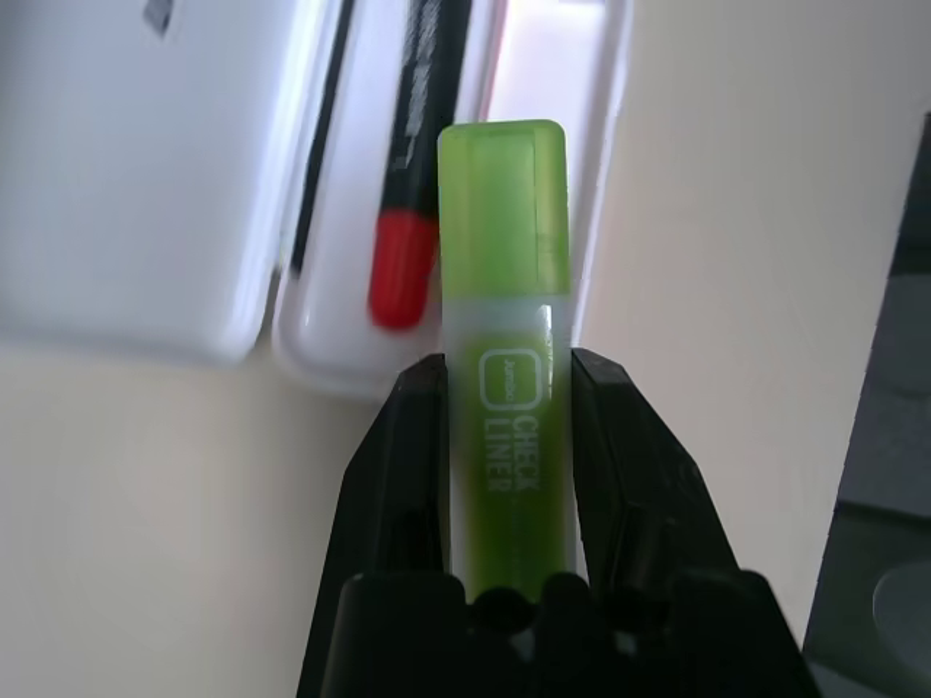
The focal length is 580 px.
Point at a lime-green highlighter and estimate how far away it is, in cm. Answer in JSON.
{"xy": [502, 170], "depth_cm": 10.8}
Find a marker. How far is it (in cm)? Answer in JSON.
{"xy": [428, 83], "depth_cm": 16.7}
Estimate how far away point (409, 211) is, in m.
0.16
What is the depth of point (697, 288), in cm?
17.3
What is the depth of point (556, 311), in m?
0.11
